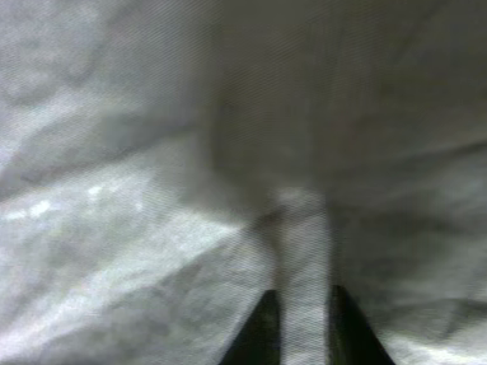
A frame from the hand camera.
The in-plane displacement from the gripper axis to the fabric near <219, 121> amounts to 0.019 metres left and 0.041 metres up.
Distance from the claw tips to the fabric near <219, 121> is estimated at 0.050 metres.
